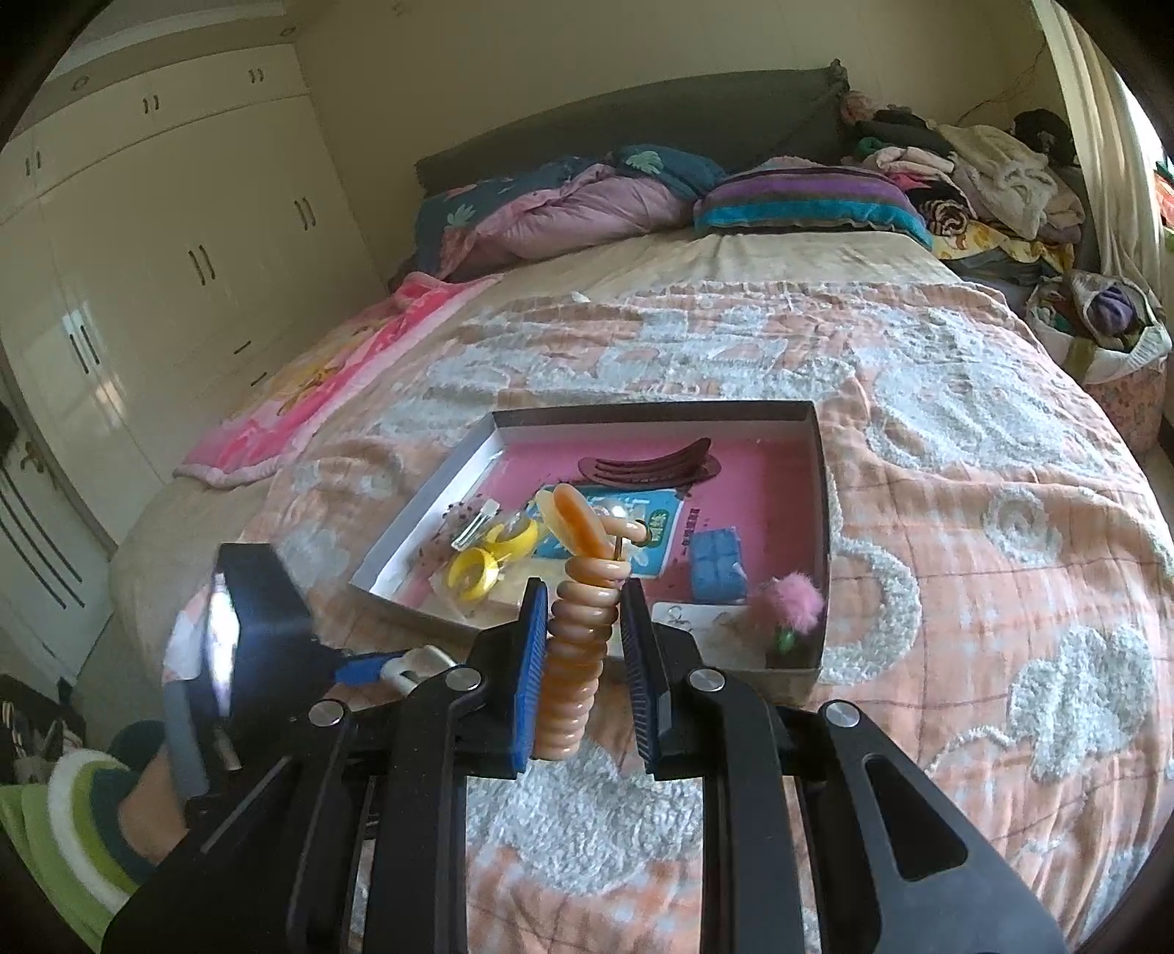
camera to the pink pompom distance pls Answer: 7.4 inches
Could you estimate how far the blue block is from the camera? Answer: 9.7 inches
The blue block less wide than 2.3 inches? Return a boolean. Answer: True
